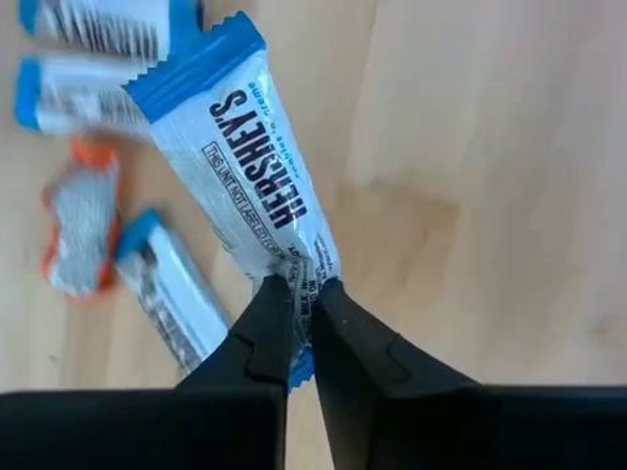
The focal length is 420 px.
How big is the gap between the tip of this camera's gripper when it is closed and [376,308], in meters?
0.063

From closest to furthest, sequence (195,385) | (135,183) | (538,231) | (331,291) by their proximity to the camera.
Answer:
(195,385), (331,291), (538,231), (135,183)

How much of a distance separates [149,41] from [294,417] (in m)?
0.163

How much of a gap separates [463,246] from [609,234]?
0.151 feet

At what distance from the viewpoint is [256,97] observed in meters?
0.089

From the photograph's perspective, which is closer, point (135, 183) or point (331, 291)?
point (331, 291)

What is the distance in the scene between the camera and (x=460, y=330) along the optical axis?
6.39 inches

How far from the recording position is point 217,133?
0.090 meters

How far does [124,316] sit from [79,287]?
2.4 cm

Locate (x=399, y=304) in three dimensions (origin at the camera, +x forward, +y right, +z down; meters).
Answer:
(0.165, 0.032, 0.026)

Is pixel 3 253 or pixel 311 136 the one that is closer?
pixel 311 136

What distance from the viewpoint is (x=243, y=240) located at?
0.335ft

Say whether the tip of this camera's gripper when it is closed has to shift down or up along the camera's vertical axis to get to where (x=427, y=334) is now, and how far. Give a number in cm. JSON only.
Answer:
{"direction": "down", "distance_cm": 1.9}

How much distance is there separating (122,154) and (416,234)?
12.9cm

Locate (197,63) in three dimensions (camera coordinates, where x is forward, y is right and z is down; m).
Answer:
(0.086, -0.024, -0.036)

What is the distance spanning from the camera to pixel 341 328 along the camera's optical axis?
79 mm

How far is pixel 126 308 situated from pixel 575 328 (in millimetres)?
178

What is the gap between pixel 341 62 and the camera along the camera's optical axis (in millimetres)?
163

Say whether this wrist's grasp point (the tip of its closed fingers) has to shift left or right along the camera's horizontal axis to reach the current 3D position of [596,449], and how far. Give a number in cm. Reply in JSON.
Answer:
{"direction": "right", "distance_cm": 2.5}

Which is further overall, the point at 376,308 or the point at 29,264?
the point at 29,264

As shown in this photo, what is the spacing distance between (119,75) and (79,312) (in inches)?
4.32

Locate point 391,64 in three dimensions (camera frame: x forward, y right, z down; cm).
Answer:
(16.1, 2.8, -6.3)

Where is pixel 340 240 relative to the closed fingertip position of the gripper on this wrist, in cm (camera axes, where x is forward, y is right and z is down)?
(5.8, 1.1, -1.6)

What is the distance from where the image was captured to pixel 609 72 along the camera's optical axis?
0.149 m

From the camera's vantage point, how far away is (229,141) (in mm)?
91

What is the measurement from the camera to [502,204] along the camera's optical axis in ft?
0.516

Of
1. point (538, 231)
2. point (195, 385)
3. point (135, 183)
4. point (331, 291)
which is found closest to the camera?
point (195, 385)
